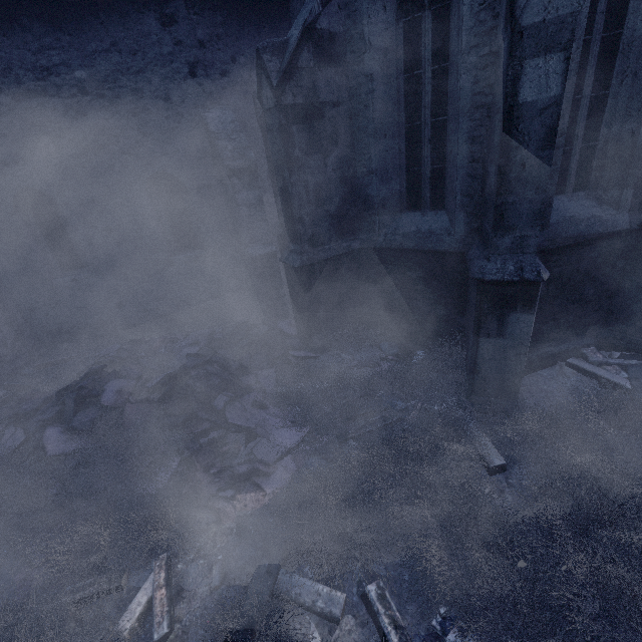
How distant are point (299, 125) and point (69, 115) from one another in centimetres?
541

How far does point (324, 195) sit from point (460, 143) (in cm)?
217

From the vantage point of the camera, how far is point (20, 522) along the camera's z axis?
4.21 m

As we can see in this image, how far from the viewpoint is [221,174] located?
23.6ft

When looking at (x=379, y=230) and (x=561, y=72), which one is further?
(x=379, y=230)

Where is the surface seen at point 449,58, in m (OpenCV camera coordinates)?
(1.79, -3.64, 4.45)

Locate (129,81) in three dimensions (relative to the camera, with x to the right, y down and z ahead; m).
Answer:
(-3.94, -4.93, 6.61)

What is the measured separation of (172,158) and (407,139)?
17.3 ft

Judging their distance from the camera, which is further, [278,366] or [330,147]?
[278,366]

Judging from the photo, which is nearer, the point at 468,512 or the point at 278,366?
the point at 468,512

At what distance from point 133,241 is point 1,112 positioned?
3253 millimetres

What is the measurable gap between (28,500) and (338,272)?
18.5 ft

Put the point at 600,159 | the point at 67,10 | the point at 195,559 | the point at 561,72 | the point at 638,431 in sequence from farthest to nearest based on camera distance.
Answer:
the point at 67,10 → the point at 600,159 → the point at 638,431 → the point at 195,559 → the point at 561,72

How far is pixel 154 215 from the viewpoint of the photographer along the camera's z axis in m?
7.89

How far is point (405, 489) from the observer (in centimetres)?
376

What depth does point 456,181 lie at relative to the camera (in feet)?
15.2

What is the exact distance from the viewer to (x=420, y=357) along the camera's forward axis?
5.97m

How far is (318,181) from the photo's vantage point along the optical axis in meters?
5.34

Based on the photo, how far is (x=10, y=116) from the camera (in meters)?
6.57

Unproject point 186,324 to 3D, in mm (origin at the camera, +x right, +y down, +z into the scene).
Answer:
(-3799, 99, 9039)

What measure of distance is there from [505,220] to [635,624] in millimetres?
3725

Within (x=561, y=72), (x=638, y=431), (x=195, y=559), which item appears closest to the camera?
(x=561, y=72)

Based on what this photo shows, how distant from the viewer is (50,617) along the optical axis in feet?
10.6
